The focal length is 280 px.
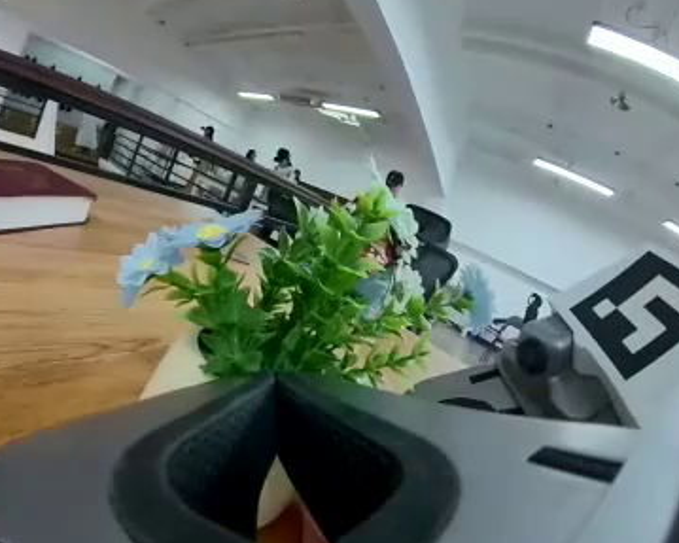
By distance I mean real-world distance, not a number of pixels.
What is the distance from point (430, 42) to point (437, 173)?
6.642ft

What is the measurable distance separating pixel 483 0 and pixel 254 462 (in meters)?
3.719

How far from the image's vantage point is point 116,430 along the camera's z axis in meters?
0.057

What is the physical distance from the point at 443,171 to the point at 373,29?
2.956 m

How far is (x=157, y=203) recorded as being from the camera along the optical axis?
621 millimetres

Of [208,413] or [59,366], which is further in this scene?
[59,366]

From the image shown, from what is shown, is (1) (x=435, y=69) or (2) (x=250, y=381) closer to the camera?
(2) (x=250, y=381)

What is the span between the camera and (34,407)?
93 millimetres

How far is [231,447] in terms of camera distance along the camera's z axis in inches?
3.17

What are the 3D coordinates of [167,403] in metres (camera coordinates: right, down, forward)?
(-0.050, 0.042, 0.074)

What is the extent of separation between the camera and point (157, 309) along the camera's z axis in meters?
0.247

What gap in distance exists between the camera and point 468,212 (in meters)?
5.111

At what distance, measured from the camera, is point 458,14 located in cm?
228.1

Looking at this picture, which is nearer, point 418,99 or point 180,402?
point 180,402

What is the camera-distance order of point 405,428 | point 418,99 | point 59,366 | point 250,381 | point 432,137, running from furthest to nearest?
point 432,137, point 418,99, point 59,366, point 250,381, point 405,428

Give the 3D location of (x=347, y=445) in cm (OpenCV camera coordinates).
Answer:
(0.4, 5.0, 7.8)

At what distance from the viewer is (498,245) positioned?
503.1 centimetres

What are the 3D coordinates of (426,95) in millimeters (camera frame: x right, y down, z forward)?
(864, -1575, 2359)

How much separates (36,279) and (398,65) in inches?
90.15

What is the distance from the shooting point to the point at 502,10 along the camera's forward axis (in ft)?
6.942

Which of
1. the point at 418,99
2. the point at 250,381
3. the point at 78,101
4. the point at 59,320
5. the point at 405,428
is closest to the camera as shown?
the point at 405,428

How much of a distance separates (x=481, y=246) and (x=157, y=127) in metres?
5.421

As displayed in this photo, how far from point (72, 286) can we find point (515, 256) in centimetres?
587.2
